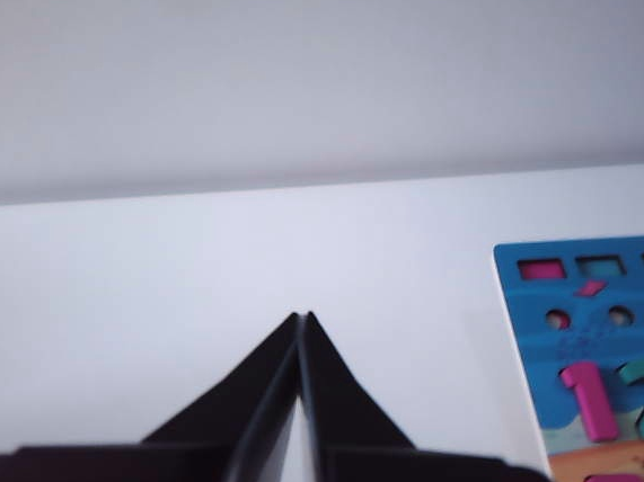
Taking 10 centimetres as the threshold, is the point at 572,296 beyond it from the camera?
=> Yes.
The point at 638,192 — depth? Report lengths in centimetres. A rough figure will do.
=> 48 centimetres.
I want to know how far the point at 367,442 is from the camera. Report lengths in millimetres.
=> 81 millimetres.
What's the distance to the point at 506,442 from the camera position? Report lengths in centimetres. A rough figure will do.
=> 27 centimetres.
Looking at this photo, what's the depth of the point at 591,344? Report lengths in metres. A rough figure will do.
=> 0.26 metres.
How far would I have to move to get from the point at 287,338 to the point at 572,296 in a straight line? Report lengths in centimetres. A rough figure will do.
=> 22 centimetres.
